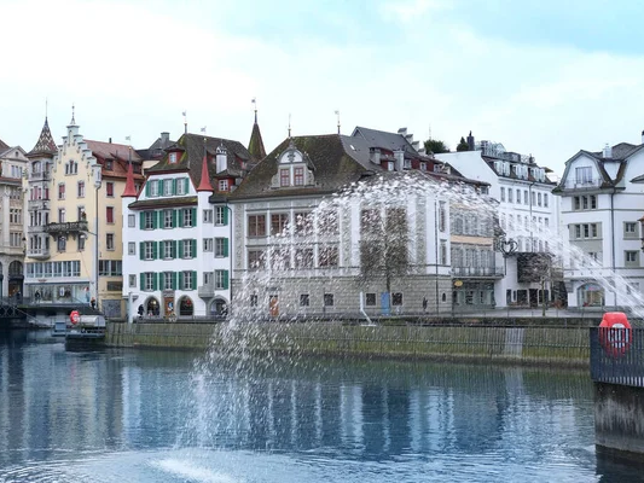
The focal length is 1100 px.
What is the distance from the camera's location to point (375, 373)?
6087cm

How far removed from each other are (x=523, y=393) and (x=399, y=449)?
15.9 meters

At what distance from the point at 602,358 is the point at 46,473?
654 inches

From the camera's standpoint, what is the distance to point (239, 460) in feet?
112

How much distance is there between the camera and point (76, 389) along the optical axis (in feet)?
185

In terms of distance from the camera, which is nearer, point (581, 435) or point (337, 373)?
point (581, 435)

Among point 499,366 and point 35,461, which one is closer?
point 35,461

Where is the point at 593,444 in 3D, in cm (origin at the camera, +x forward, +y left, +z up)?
(3523, -871, -653)

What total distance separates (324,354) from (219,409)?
1074 inches

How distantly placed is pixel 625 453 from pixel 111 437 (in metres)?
18.1

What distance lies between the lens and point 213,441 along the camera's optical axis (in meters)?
37.8

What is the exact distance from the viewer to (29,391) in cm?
5550

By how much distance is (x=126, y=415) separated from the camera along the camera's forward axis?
45.3 meters

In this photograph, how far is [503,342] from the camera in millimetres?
64841

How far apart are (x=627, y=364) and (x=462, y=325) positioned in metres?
39.9

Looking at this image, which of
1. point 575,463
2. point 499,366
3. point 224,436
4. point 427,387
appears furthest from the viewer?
point 499,366

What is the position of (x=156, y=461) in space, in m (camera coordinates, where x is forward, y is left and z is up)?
(33.93, 5.13, -6.83)

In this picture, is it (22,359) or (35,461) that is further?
(22,359)

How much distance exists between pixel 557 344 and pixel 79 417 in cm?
2845

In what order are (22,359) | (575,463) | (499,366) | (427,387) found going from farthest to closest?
(22,359) > (499,366) > (427,387) > (575,463)

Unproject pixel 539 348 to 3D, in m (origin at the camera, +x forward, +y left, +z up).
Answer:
(62.51, -12.37, -6.08)

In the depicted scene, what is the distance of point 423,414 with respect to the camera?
1731 inches

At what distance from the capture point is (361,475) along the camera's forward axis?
31526 millimetres
